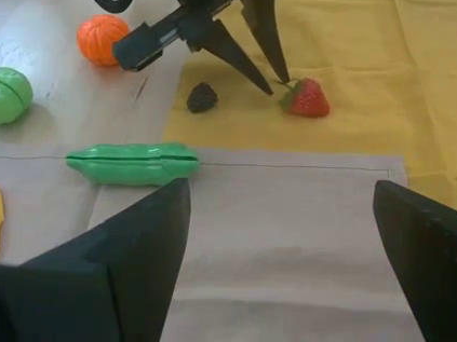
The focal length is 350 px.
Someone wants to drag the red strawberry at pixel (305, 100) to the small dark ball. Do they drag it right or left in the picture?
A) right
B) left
B
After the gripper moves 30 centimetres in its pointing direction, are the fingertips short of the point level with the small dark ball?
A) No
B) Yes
A
